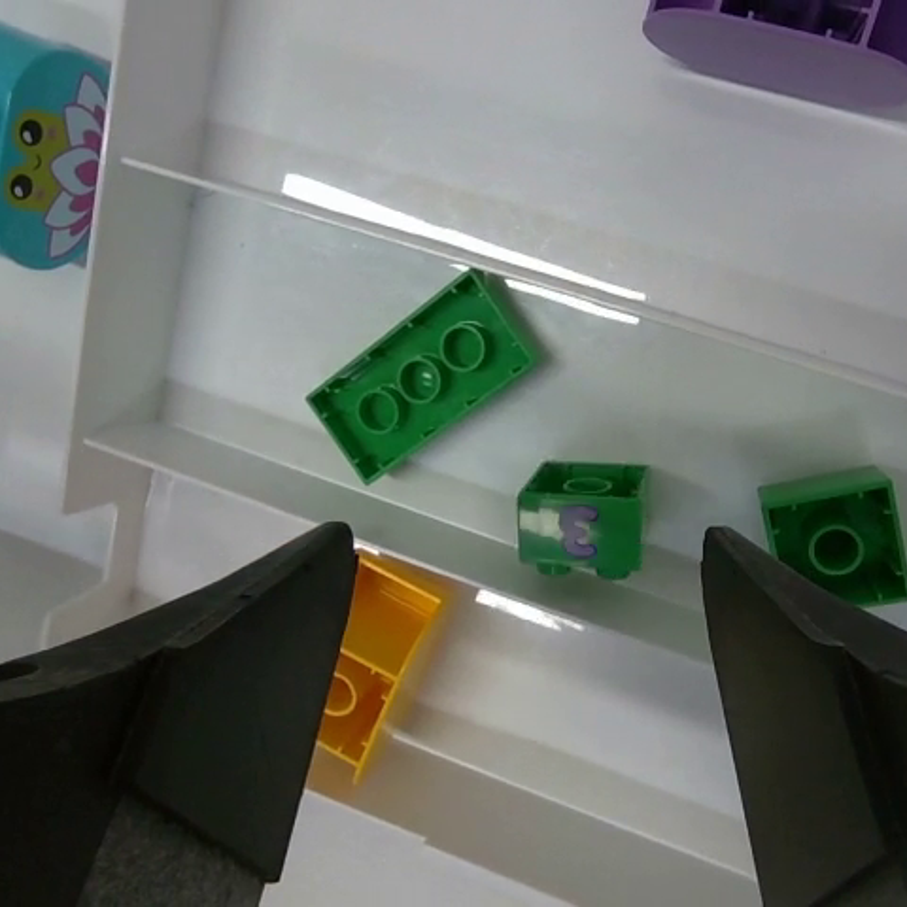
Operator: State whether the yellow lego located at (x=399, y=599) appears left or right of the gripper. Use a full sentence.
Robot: The yellow lego located at (x=399, y=599) is positioned to the gripper's left.
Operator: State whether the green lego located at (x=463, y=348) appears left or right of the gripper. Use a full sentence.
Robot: The green lego located at (x=463, y=348) is positioned to the gripper's left.
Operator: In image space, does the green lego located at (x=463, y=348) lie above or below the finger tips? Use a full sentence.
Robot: In the picture, the green lego located at (x=463, y=348) is above the finger tips.
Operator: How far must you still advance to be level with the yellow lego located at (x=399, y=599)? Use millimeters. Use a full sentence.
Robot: In the gripper's forward direction, the gap from the tips to the yellow lego located at (x=399, y=599) measures 21 millimeters.
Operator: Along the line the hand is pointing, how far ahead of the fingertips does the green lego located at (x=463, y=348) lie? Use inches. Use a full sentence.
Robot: The approach depth from the fingertips to the green lego located at (x=463, y=348) is about 2.9 inches.
